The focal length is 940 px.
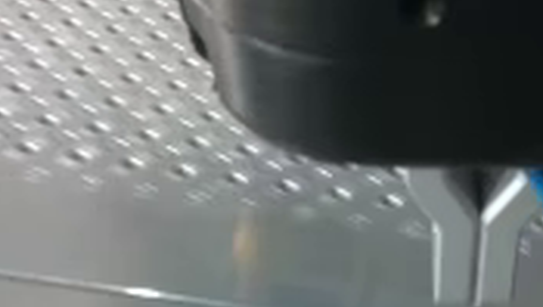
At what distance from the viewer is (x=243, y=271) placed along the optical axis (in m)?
0.322

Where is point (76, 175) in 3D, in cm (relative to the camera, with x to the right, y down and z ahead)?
(-7.2, 0.9, 36.6)

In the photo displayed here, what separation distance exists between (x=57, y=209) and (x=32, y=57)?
0.365 feet

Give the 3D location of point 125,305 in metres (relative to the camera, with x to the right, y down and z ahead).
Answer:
(-0.046, 0.049, 0.308)

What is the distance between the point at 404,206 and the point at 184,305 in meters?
0.095

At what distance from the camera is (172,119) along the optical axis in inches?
15.70

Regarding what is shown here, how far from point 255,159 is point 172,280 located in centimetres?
7.6

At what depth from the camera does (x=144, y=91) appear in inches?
16.44

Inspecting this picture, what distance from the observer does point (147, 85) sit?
0.420m

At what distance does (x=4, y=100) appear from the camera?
407 mm

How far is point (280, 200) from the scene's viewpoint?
355mm

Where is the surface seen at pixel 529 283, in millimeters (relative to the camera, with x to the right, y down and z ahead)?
(89, 45, 318)

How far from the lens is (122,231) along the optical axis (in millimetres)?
339

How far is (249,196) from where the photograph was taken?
0.357 metres

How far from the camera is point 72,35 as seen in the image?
0.454m
